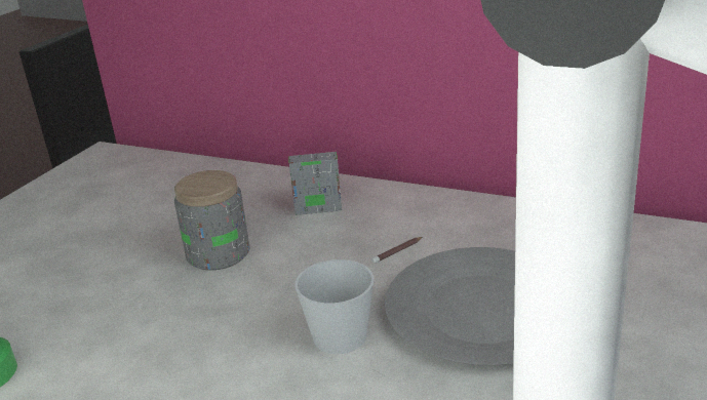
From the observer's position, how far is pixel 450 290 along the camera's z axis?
943 mm

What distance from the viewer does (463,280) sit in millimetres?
961

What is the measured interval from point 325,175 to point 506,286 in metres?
0.329

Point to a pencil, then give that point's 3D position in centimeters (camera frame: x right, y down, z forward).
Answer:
(395, 249), at (5.8, 6.8, 103.2)

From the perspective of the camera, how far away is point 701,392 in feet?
2.498

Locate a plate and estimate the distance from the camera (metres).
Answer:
(458,305), 0.916 metres

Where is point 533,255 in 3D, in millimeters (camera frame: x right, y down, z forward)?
(95, 30, 398)

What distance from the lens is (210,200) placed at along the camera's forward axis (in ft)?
3.221

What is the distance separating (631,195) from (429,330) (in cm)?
51.6

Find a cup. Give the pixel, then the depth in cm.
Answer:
(342, 318), 82.4 cm

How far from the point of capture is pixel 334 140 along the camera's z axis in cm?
130.8

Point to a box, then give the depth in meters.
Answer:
[315,183], 1.128 meters

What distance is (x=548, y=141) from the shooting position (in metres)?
0.361

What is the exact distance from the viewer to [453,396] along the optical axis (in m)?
0.785

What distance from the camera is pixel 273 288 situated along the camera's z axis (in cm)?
98.4

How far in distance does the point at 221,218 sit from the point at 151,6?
529 mm

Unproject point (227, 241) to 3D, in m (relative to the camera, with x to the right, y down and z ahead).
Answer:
(-0.168, 0.055, 1.013)

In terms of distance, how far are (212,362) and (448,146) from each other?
0.549 meters
